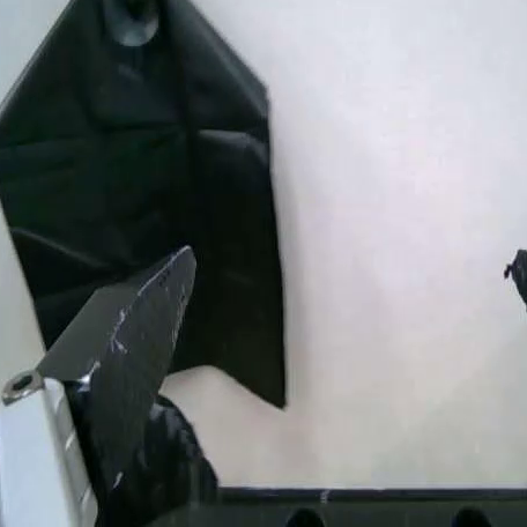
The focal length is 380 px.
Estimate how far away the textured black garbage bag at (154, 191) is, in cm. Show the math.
Actual span ≈ 26.9 cm
Edges: (2, 203), (269, 182)
Apparent span = √((269 − 2)² + (203 − 182)²) = 268 px
Depth = focal length × actual span ÷ apparent span = 380 × 26.9 ÷ 268 = 38.1 cm
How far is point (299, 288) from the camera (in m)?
0.451
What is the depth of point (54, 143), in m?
0.373
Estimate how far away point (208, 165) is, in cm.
37.9
